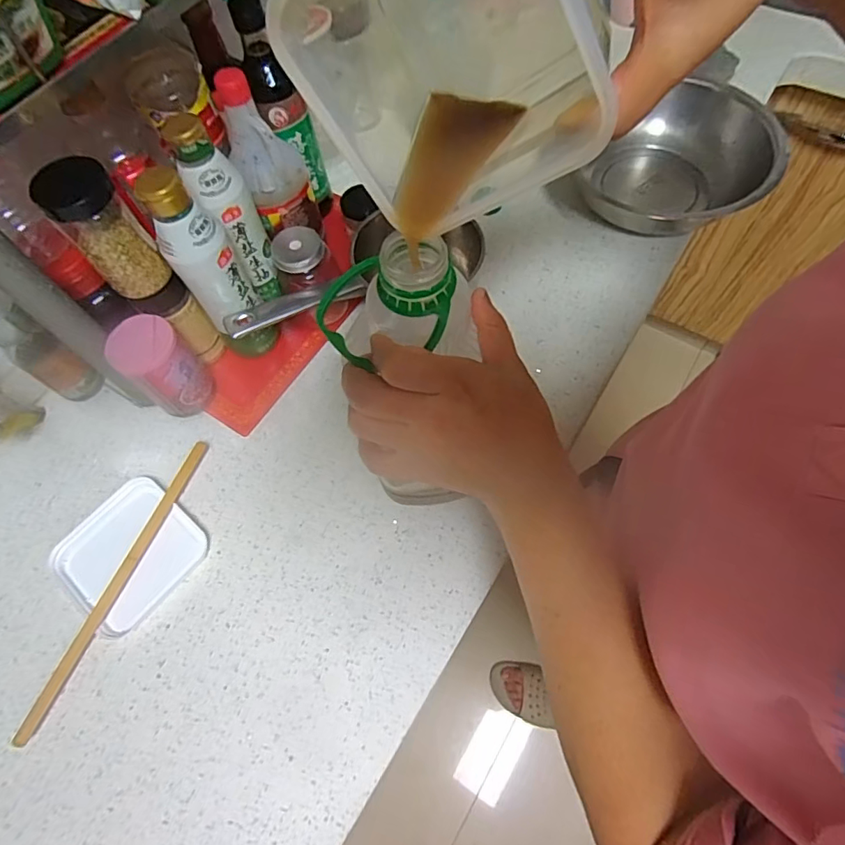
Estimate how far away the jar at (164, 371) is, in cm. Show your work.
Opposite edges: (119, 324), (204, 410)
Actual size ≈ 12.9 cm
Size in pixels = √((204 - 119)² + (410 - 324)²) = 121 px
Focal length ≈ 500 px
Distance from the camera = focal length × actual size / size in pixels = 500 × 12.9 / 121 = 53.3 cm
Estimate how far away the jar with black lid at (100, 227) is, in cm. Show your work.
Opposite edges: (47, 163), (164, 289)
Actual size ≈ 14.9 cm
Size in pixels = √((164 - 47)² + (289 - 163)²) = 172 px
Distance from the camera = focal length × actual size / size in pixels = 500 × 14.9 / 172 = 43.3 cm
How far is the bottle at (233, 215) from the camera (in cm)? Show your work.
Opposite edges: (166, 119), (281, 292)
Actual size ≈ 21.2 cm
Size in pixels = √((281 - 166)² + (292 - 119)²) = 208 px
Distance from the camera = focal length × actual size / size in pixels = 500 × 21.2 / 208 = 51.0 cm
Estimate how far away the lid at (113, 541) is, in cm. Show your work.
Opposite edges: (78, 603), (181, 507)
Actual size ≈ 14.2 cm
Size in pixels = √((181 - 78)² + (603 - 507)²) = 141 px
Distance from the camera = focal length × actual size / size in pixels = 500 × 14.2 / 141 = 50.4 cm
